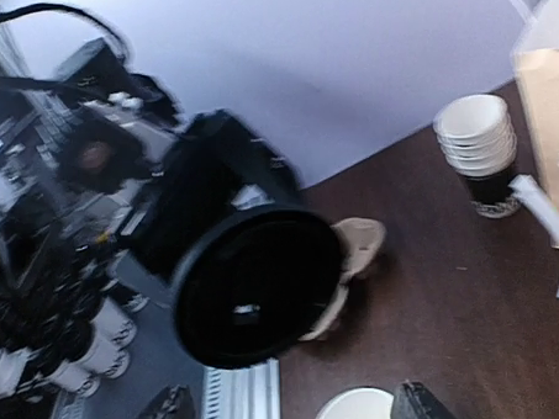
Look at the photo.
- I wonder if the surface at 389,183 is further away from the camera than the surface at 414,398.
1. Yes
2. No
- 1.
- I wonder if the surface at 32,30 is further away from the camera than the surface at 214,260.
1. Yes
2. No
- 1.
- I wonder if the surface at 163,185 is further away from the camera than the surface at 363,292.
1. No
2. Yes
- 1.
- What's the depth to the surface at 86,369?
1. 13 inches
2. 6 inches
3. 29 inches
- 3.
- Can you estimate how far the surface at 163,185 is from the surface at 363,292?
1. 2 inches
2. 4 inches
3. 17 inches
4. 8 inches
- 3.
